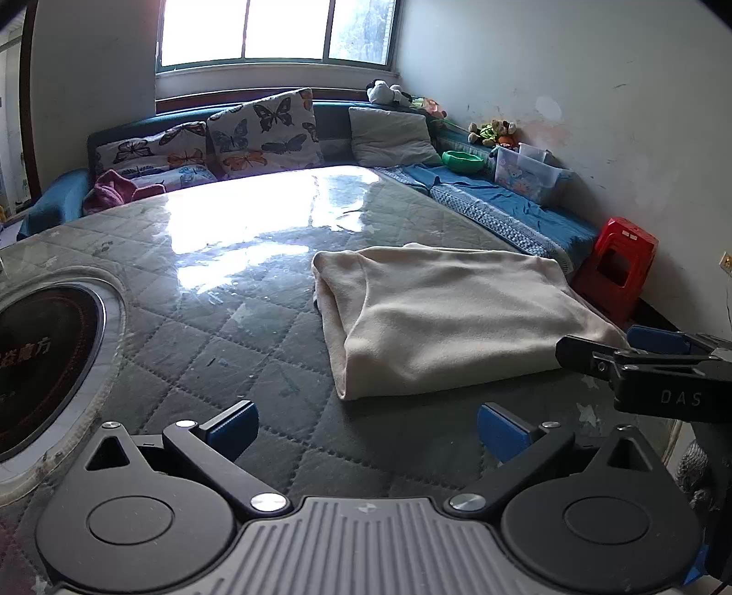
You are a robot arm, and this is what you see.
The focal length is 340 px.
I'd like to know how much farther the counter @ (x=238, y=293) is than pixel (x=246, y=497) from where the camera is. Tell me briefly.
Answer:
It's 23.5cm deeper.
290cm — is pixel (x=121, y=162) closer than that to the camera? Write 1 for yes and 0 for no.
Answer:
1
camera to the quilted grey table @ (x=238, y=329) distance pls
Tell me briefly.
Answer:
Its depth is about 25.8cm.
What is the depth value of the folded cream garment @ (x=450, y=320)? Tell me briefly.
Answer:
Close to 25.6cm.
